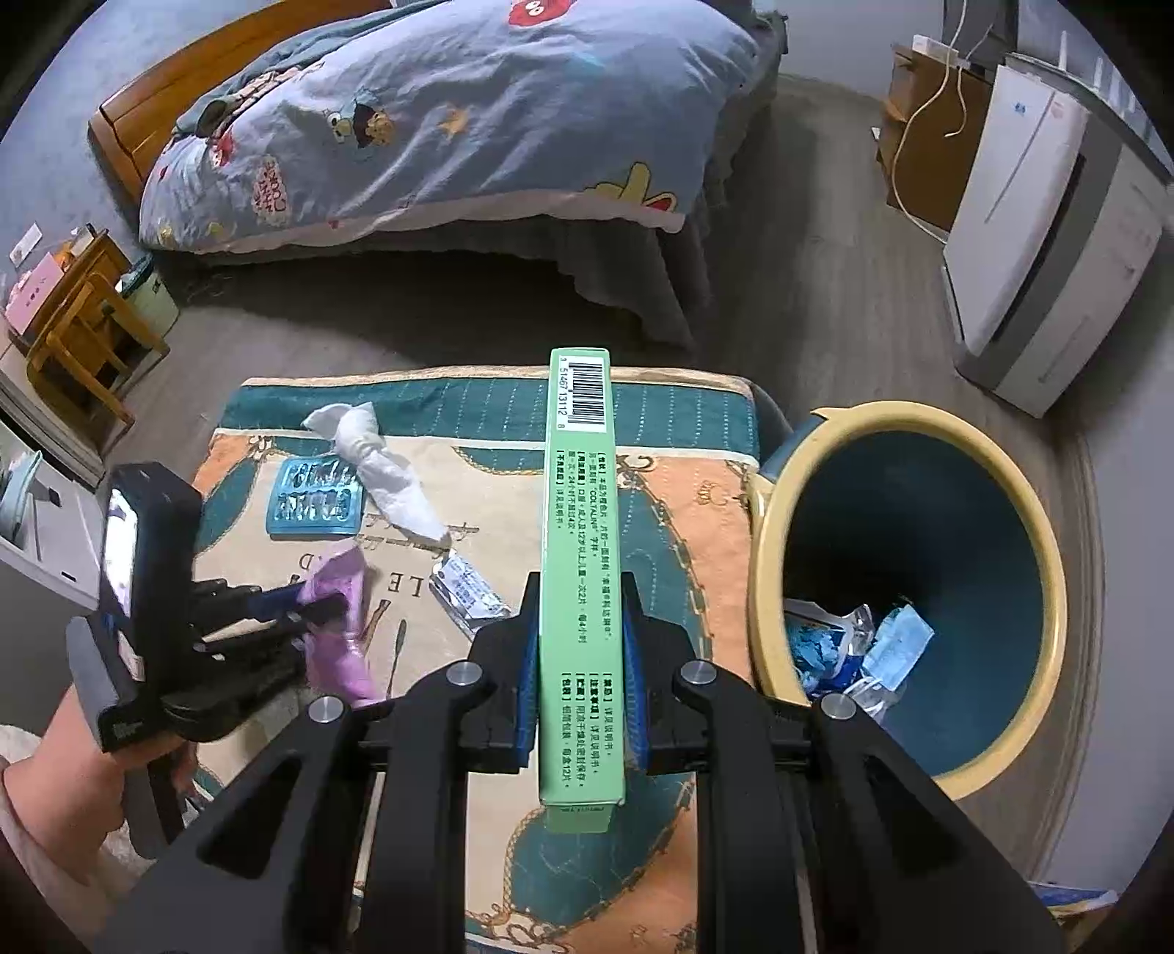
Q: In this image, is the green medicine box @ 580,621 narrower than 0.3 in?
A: no
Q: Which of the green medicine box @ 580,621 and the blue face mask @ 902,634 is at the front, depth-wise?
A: the green medicine box
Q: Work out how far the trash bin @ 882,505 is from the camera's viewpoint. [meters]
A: 0.31 m
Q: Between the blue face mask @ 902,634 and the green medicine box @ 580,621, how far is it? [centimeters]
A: 39 cm
